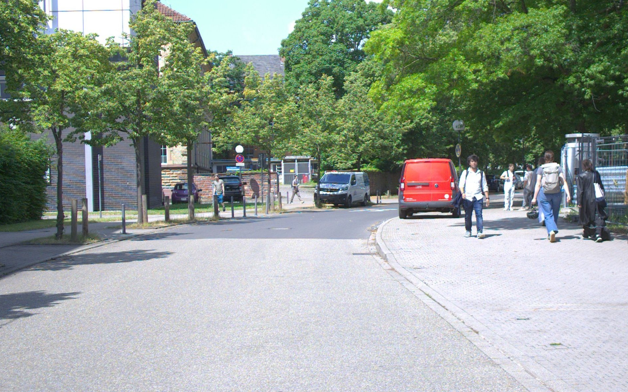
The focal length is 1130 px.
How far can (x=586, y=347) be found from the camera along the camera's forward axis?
9.67 metres

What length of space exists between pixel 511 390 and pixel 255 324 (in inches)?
154

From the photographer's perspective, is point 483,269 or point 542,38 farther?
point 542,38

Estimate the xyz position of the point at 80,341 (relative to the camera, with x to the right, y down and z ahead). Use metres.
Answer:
(-2.12, 1.32, 10.33)

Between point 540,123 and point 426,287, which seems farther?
point 540,123

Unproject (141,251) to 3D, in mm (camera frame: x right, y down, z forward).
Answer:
(-3507, 1128, 23046)

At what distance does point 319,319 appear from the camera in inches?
467

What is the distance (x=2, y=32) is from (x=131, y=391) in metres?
11.8

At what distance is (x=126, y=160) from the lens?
53.5 m

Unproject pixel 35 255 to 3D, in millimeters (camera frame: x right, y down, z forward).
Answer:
(-5586, 1186, 22700)

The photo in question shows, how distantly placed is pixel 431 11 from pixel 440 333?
32.4 metres

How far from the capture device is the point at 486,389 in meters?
8.07

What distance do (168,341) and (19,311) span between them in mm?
3478

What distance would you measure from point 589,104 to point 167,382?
37058mm

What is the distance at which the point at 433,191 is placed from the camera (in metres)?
33.4

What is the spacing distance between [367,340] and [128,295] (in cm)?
481

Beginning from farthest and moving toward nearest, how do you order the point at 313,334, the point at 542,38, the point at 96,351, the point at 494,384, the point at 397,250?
1. the point at 542,38
2. the point at 397,250
3. the point at 313,334
4. the point at 96,351
5. the point at 494,384

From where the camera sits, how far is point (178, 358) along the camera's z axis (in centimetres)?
934

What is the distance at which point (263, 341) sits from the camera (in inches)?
406

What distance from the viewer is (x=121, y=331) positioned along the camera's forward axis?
35.9 ft

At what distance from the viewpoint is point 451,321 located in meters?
11.7

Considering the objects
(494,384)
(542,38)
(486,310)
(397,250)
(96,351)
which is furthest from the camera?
(542,38)

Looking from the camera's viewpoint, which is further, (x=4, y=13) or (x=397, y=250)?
(x=397, y=250)
